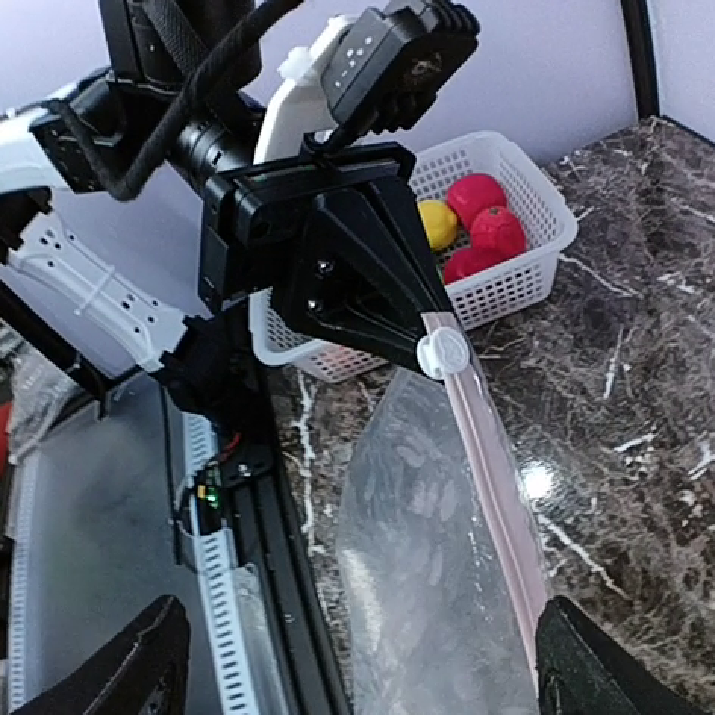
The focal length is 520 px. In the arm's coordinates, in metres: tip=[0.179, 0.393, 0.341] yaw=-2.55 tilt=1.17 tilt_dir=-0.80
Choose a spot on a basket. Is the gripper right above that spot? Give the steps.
Basket: at (515, 284)
Going straight down, the gripper lands at: (527, 687)
Error right in the image ≈ 0.054 m (as if seen from straight overhead; perspective puts the point's pixel left of the landing spot)
Error up in the image ≈ 0.354 m
Image right, in the arm's axes = (cos(yaw), sin(yaw)) = (cos(-2.55), sin(-2.55)) = (-0.830, -0.558)
Image up, in the arm's axes = (-sin(yaw), cos(yaw)) = (0.558, -0.830)
Move = error right × image right + error up × image up = 0.054 × (-0.830, -0.558) + 0.354 × (0.558, -0.830) = (0.153, -0.324) m
Goal = tip + move = (0.179, 0.393) + (0.153, -0.324) = (0.332, 0.069) m
Length of the move = √(0.153² + (-0.324)²) = 0.358 m
Lined up (within 0.02 m)? 0.358 ≥ 0.02, so no
